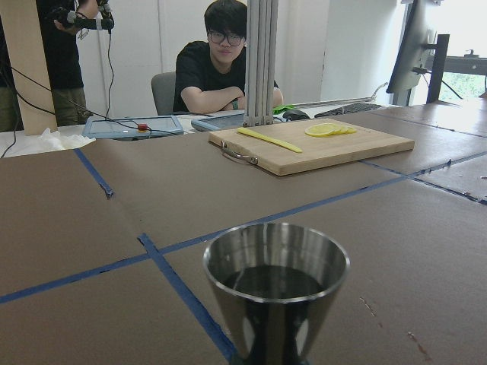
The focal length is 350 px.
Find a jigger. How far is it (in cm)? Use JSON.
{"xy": [276, 275], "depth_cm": 20.9}
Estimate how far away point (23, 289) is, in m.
0.28
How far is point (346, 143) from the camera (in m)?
0.65
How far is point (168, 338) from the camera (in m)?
0.24
